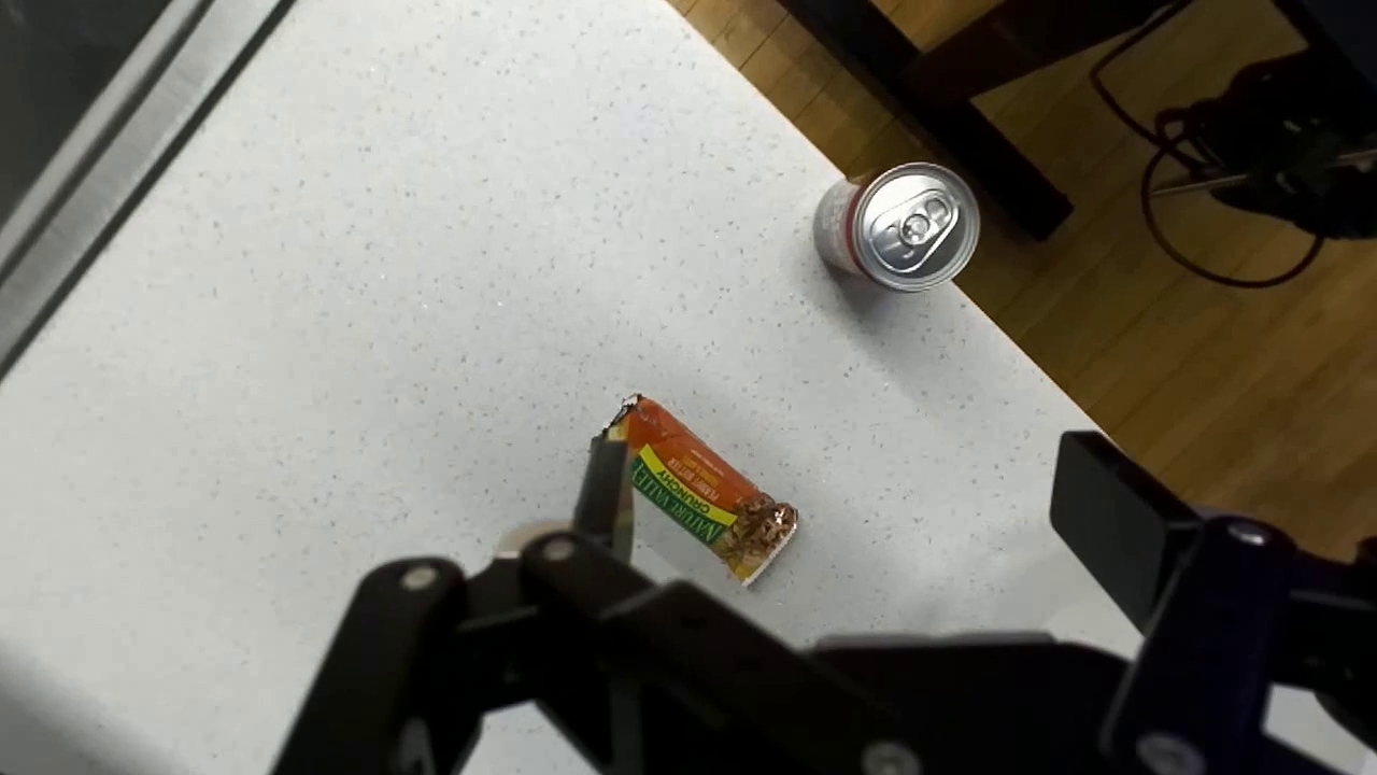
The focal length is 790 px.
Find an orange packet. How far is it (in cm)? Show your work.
Position in the image: (685, 480)
Opposite edges: (619, 413), (777, 553)
Apparent span = √((777 − 619)² + (553 − 413)²) = 211 px
Physical span ≈ 12.1 cm
Distance from the camera = focal length × physical span ÷ apparent span = 790 × 12.1 ÷ 211 = 45.3 cm
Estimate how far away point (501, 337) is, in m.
0.448
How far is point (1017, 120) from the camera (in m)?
1.270
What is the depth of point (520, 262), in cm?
44.0
